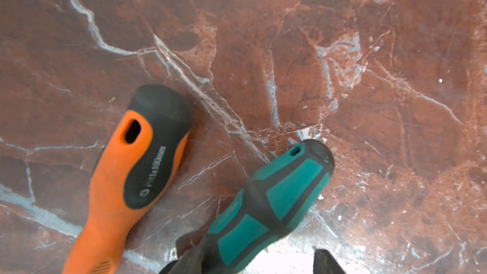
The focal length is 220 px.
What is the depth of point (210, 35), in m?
0.11
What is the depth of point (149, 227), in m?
0.12
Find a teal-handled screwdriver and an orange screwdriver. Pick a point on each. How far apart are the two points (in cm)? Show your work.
Teal-handled screwdriver: at (270, 206), depth ≈ 9.4 cm
Orange screwdriver: at (137, 166), depth ≈ 8.6 cm
Difference in the image plane ≈ 5.5 cm
Depth difference = 9.4 - 8.6 = 0.8 cm
Distance = sqrt(difference in the image plane^2 + depth difference^2) = sqrt(5.5^2 + 0.8^2) = 5.6 cm
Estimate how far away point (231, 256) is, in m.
0.10
